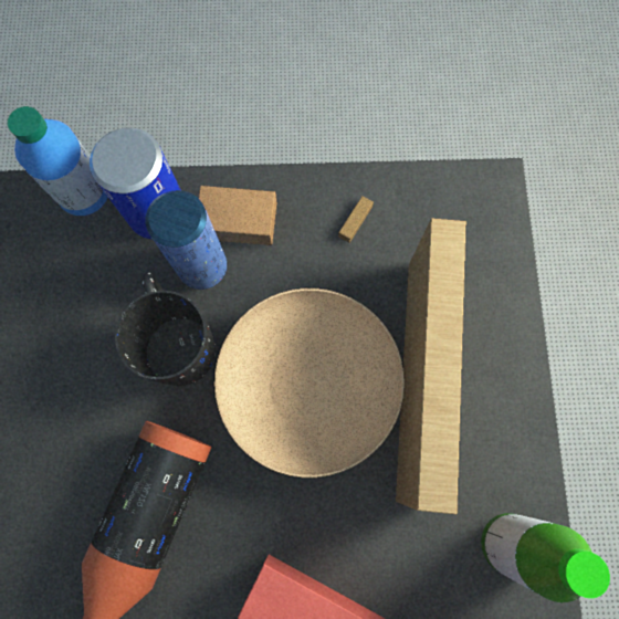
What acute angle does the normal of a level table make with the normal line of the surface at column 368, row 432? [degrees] 49°.
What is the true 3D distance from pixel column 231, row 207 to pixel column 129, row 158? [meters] 0.122 meters.
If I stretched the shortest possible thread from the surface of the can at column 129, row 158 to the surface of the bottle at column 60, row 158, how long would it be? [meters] 0.027 meters.
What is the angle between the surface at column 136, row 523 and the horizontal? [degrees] 8°.
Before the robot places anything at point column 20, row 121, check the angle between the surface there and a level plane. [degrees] 0°.
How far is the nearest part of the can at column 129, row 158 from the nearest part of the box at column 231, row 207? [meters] 0.016 meters.
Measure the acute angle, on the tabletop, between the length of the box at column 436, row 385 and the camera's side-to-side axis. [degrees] 85°.
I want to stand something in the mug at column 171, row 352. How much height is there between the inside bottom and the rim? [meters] 0.081 meters.
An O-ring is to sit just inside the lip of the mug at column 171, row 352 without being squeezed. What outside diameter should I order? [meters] 0.078 meters.
